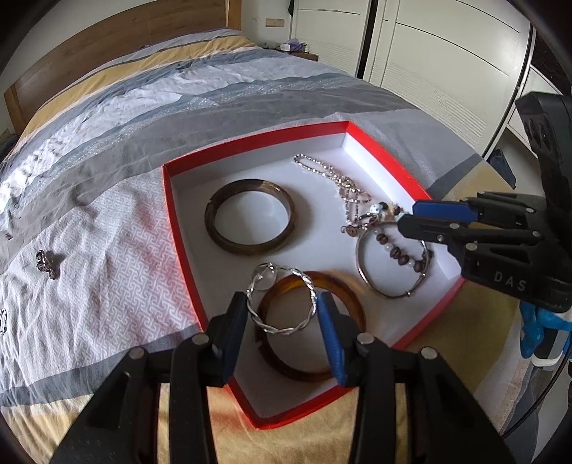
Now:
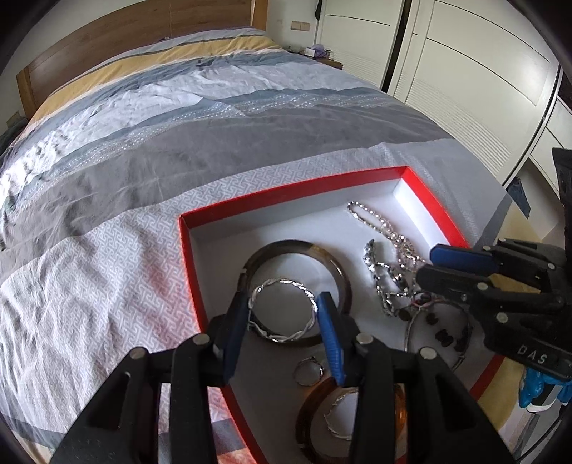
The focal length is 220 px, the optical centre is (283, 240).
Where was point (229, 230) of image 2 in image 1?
[201, 178]
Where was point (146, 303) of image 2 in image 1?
[136, 238]
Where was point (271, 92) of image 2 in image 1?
[242, 84]
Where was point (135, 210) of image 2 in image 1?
[129, 178]
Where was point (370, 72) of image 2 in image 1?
[345, 59]
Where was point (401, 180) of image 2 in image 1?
[347, 134]
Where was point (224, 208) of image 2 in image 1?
[195, 159]
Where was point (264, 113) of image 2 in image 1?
[234, 101]
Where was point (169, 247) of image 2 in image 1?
[156, 199]
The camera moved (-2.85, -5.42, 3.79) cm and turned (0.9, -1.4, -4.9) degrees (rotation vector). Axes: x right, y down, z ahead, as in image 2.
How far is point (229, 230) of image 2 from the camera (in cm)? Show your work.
In image 1: (201, 178)
Lens distortion: too large to triangulate
Estimated depth ≈ 15.7 cm
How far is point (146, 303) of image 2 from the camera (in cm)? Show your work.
In image 1: (136, 238)
Lens distortion: too large to triangulate
Estimated depth ≈ 12.8 cm
